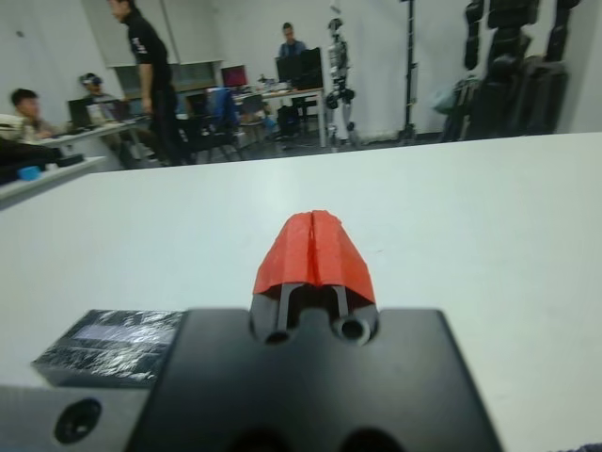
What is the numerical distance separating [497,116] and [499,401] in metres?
2.033

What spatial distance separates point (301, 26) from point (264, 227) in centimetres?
371.4

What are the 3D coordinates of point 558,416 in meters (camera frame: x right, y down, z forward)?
(0.123, 0.086, 0.135)

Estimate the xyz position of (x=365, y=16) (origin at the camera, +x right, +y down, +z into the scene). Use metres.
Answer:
(0.548, -2.248, 2.753)

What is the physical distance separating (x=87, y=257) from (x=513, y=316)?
48.2 centimetres

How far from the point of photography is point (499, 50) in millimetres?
1508

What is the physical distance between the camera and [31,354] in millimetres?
221

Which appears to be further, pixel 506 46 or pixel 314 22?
pixel 314 22

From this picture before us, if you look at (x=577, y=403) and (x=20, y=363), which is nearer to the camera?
(x=577, y=403)

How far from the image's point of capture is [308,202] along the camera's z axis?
462mm

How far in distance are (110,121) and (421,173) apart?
10.953 feet

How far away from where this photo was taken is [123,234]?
17.03 inches

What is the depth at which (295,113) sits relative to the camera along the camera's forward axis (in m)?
3.488

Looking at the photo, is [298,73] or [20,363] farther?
[298,73]

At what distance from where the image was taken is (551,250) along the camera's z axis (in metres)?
0.260

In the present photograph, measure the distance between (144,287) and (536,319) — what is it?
34.2cm

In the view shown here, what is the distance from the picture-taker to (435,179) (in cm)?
49.5

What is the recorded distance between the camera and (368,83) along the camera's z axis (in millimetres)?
3021

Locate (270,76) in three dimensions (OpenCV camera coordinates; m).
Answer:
(-0.510, -2.154, 3.613)

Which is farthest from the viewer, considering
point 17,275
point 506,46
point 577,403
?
point 506,46

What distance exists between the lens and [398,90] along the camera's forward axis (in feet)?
9.727

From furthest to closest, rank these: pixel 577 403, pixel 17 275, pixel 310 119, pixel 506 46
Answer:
pixel 310 119 > pixel 506 46 > pixel 17 275 > pixel 577 403

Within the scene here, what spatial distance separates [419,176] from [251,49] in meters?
3.931
